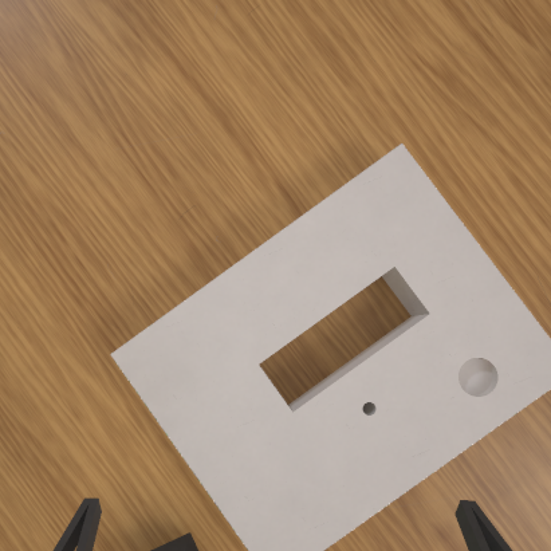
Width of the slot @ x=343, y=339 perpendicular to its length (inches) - 1.1 in
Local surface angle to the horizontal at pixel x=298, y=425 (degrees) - 0 degrees
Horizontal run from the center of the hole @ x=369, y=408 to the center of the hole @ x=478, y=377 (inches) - 2.1 in
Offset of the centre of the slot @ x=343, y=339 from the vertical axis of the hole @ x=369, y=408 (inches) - 1.4 in
